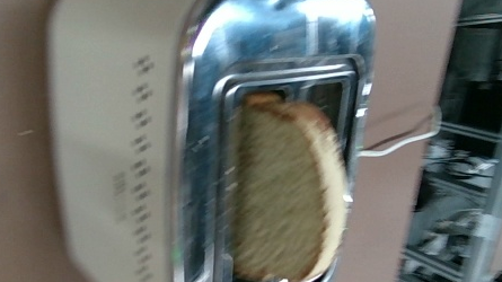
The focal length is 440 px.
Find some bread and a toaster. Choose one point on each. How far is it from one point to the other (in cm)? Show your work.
Bread: at (290, 203), depth ≈ 22.5 cm
Toaster: at (157, 54), depth ≈ 19.7 cm
Difference in the image plane ≈ 9.4 cm
Depth difference = 22.5 − 19.7 = 2.8 cm
Total distance = √(difference in the image plane² + depth difference²) = √(9.4² + 2.8²) = 9.8 cm
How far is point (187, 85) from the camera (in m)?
0.190
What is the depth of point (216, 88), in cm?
19.7
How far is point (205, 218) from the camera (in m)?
0.223
